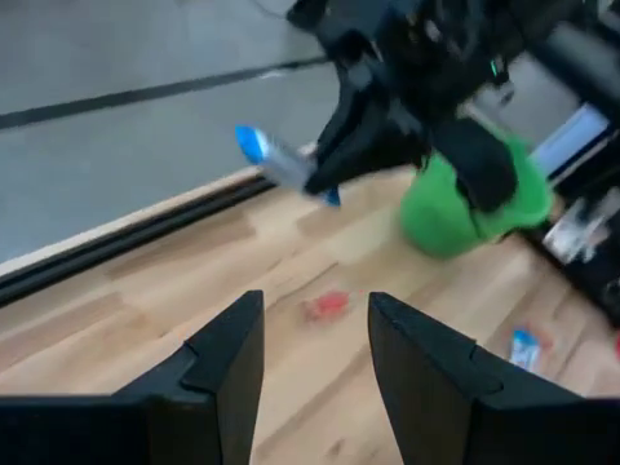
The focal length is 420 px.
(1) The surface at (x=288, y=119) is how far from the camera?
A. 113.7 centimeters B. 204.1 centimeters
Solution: B.
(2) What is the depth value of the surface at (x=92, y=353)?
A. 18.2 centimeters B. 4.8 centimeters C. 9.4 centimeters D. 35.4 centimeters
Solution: D.
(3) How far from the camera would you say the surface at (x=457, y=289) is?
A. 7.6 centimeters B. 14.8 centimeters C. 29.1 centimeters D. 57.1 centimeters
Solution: D.
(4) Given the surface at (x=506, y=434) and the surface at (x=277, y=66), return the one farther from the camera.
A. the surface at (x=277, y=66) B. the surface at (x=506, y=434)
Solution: A.
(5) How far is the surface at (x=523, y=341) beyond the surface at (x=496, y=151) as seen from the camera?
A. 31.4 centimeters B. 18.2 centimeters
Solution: A.
